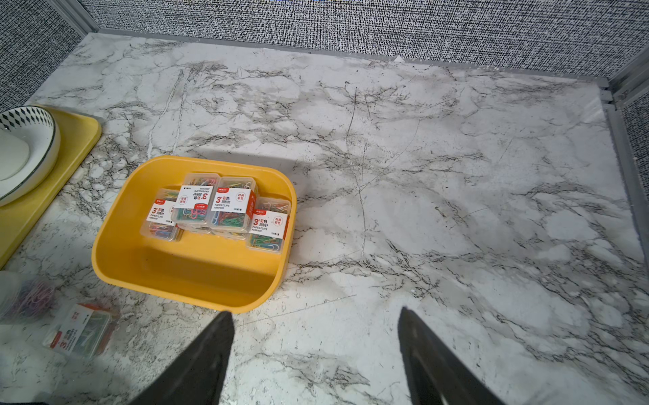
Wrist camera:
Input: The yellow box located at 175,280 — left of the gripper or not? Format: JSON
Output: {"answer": true}
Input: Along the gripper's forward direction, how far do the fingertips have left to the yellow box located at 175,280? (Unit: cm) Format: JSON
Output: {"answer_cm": 16.9}
